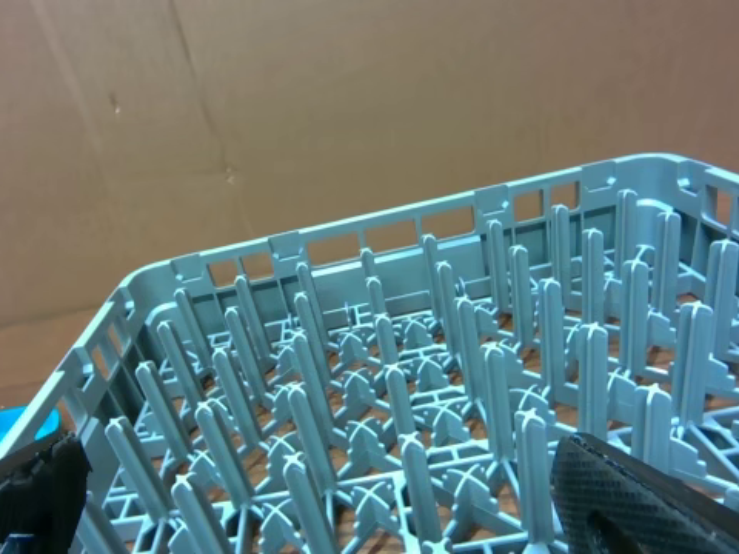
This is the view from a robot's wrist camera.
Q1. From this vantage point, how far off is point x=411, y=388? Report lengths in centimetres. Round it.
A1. 40 centimetres.

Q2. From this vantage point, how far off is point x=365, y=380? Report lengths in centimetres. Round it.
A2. 38 centimetres.

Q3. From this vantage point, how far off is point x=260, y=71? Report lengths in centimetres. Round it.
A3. 53 centimetres.

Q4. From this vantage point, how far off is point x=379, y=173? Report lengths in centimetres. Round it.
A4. 59 centimetres.

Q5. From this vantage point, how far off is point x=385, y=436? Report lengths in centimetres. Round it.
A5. 35 centimetres.

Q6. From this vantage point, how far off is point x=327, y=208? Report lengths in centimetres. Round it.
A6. 60 centimetres.

